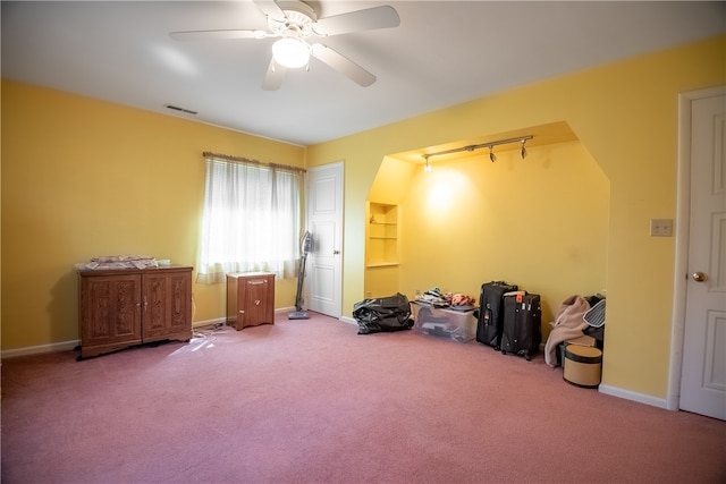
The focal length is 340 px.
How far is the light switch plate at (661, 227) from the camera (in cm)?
258.8
